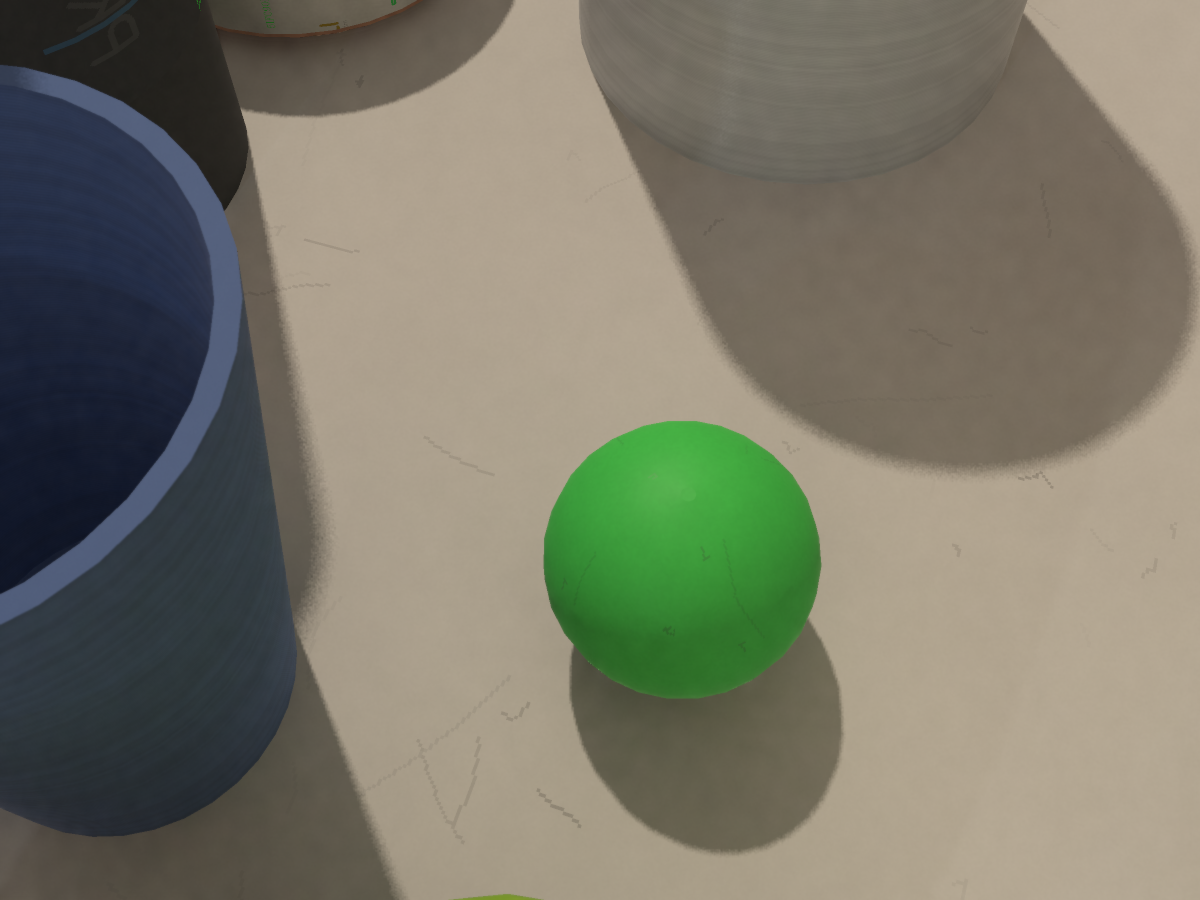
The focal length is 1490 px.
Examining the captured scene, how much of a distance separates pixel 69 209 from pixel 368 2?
0.430 feet

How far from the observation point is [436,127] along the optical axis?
0.992 ft

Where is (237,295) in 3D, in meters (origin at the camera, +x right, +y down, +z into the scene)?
(-0.039, -0.017, 0.161)

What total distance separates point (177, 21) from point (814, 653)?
151 millimetres

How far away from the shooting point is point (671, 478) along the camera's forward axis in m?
0.21

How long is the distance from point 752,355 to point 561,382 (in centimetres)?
3.6

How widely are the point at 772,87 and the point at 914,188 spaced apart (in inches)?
1.58

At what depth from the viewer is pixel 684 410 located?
269 mm

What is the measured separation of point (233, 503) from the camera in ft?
0.56

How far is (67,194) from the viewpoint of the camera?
18.9 centimetres

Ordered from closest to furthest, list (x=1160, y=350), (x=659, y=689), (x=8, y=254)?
1. (x=8, y=254)
2. (x=659, y=689)
3. (x=1160, y=350)

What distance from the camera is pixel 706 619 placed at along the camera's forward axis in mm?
211

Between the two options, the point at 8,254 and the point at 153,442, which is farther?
the point at 153,442

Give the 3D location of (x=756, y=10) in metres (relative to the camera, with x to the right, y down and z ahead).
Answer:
(0.027, -0.076, 0.258)

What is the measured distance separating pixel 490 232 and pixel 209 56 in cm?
6.0

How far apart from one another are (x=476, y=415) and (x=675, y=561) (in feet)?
0.23

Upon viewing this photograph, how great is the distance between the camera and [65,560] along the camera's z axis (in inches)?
5.74

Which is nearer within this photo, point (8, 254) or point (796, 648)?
point (8, 254)

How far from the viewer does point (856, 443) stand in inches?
10.48

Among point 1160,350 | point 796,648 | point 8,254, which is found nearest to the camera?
point 8,254

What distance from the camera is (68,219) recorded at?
0.19 m

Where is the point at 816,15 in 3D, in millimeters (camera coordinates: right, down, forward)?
(37, -75, 256)
